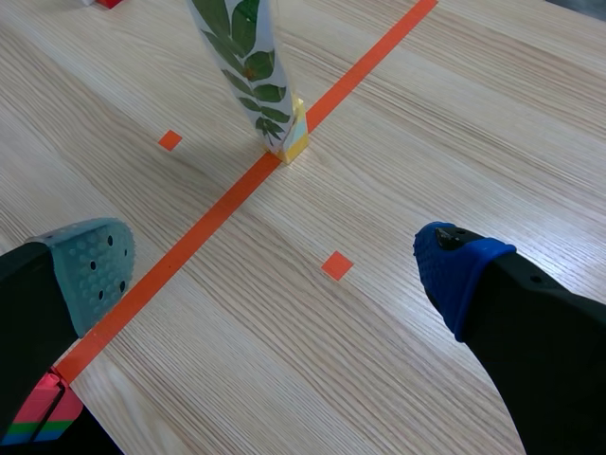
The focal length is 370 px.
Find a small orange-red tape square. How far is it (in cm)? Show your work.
Location: (337, 264)
Edges: (329, 274), (344, 257)
Size in the image = sqrt((344 - 329)^2 + (274 - 257)^2) = 23 px
Actual size: about 2.0 cm
Distance from the camera = focal length * actual size / size in the image = 370 * 2.0 / 23 = 32.2 cm
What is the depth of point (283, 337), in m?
0.296
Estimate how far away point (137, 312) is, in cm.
31.4
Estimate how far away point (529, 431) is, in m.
0.075
